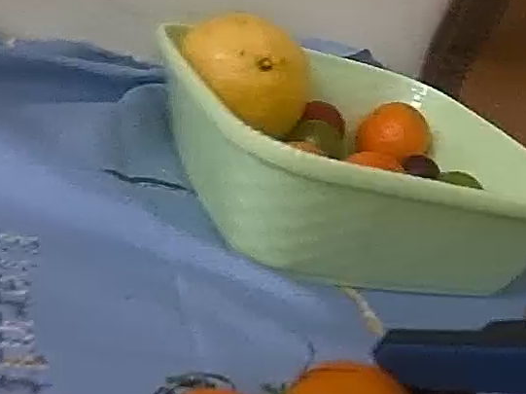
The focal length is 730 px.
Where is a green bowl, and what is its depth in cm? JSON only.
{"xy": [337, 228], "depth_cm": 24.5}
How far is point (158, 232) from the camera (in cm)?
25.3
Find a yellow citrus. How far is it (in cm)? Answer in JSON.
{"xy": [251, 70], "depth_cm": 30.7}
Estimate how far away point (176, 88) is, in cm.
29.1
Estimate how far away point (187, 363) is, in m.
0.205
